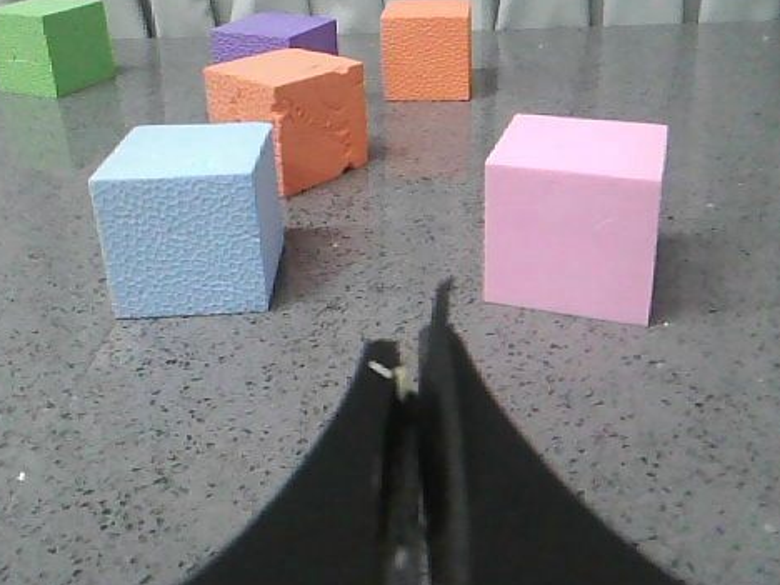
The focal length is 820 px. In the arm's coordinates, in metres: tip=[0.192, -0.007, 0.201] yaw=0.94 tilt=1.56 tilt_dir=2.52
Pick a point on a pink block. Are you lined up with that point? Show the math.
Pink block: at (574, 185)
Going straight down, the gripper lands: below the image
Error right in the image ≈ 0.054 m
Error up in the image ≈ 0.174 m
Image right, in the arm's axes = (cos(yaw), sin(yaw)) = (cos(0.94), sin(0.94)) = (0.590, 0.808)
Image up, in the arm's axes = (-sin(yaw), cos(yaw)) = (-0.808, 0.590)
Move = error right × image right + error up × image up = 0.054 × (0.590, 0.808) + 0.174 × (-0.808, 0.590) = (-0.109, 0.146) m
New position = tip + move = (0.192, -0.007) + (-0.109, 0.146) = (0.083, 0.139) m
Length of the move = √((-0.109)² + 0.146²) = 0.182 m
Lined up (within 0.02 m)? 0.182 ≥ 0.02, so no
